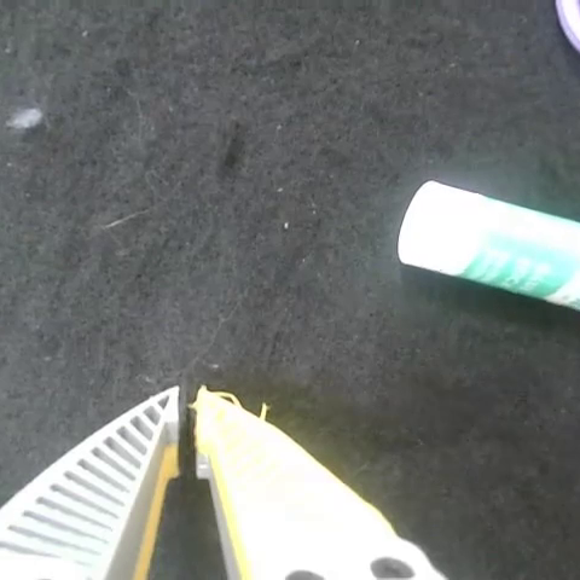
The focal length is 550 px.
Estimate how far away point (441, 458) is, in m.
0.151
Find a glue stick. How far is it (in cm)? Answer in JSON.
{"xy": [511, 259], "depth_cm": 14.0}
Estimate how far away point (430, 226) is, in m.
0.140
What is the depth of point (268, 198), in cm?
15.7
